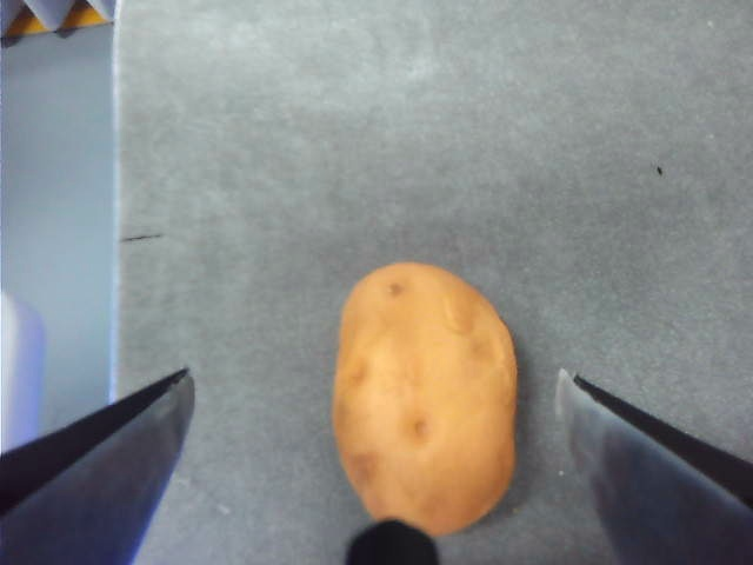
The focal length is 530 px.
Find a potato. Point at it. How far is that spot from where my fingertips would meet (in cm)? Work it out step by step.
Where the fingertips would meet: at (385, 383), depth ≈ 13.4 cm
Potato: at (424, 394), depth ≈ 15.3 cm
Ahead = object depth − fingertip depth = 15.3 − 13.4 = 1.9 cm
Right of the fingertips ≈ 1.1 cm
Down from the fingertips ≈ 0.7 cm
Total distance = √(ahead² + right² + down²) = √(1.9² + 1.1² + 0.7²) = 2.3 cm
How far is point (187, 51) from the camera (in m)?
0.28
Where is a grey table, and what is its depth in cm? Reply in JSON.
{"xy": [354, 141], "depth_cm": 25.2}
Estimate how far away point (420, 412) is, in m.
0.15
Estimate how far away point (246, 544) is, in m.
0.19
